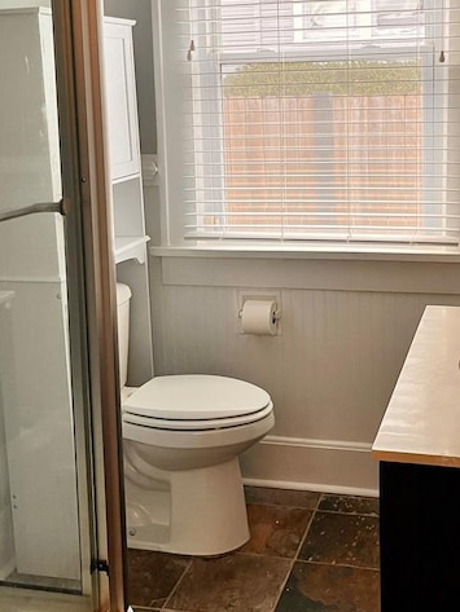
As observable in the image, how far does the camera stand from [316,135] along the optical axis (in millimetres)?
2735

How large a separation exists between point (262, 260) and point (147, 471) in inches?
29.8

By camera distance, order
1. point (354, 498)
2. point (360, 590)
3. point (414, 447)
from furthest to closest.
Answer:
point (354, 498) → point (360, 590) → point (414, 447)

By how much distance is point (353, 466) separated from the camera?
2922 mm

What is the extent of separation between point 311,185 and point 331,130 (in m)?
0.19

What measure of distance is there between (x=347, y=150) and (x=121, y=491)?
4.68 ft

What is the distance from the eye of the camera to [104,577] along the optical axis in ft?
5.80

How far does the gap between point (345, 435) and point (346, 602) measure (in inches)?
25.9

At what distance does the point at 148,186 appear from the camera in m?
2.94

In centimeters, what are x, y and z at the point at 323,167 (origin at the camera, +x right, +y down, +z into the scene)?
(30, -45, 276)

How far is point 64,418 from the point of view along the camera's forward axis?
173cm

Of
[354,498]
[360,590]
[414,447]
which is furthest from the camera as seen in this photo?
[354,498]

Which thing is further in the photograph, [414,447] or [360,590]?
[360,590]

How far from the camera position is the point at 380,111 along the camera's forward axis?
2.66 meters

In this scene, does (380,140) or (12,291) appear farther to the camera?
(380,140)

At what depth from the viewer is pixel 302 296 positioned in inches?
113

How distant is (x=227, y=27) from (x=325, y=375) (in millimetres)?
1192

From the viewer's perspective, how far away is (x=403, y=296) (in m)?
2.76

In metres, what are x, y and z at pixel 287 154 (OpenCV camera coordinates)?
(0.19, -0.49, 2.78)

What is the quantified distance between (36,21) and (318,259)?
146 cm

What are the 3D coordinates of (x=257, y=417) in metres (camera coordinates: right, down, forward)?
(0.08, 0.32, 2.53)

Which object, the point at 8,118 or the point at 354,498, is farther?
the point at 354,498

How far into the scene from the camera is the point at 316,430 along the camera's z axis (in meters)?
2.95
